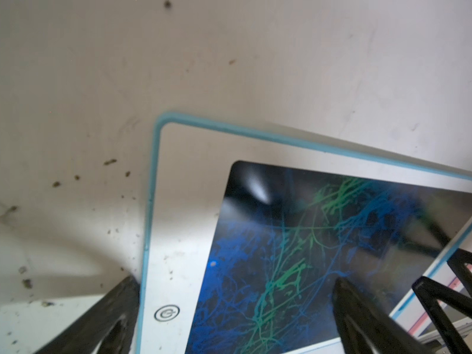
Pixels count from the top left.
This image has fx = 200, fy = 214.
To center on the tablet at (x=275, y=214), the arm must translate right.
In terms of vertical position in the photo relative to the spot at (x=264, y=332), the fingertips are further up.
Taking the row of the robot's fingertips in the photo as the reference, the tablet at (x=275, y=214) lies above it.
